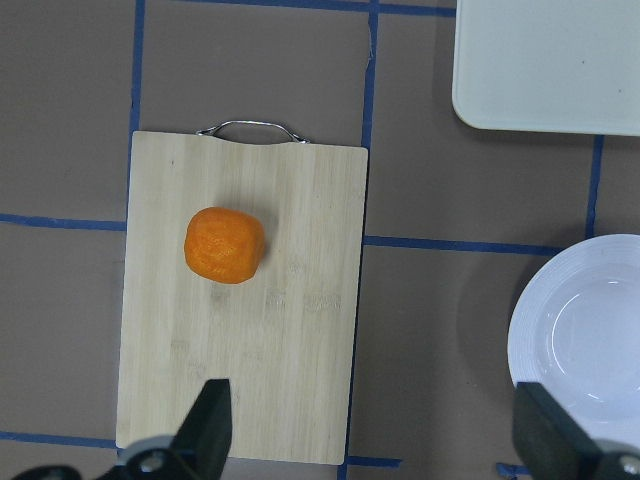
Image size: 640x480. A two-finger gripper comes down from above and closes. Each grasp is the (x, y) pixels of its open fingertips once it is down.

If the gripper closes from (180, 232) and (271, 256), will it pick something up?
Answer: Yes

